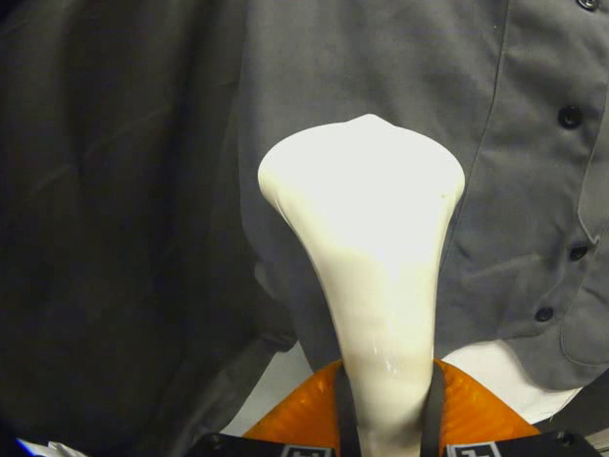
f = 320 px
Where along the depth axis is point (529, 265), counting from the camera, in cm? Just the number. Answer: 19.8
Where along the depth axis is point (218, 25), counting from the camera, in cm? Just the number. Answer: 61.6
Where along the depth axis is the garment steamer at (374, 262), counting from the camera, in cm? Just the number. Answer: 11.4
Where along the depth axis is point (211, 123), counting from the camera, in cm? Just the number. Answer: 70.9
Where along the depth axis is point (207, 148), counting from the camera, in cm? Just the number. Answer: 71.6
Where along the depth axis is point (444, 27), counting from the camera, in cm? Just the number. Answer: 14.3
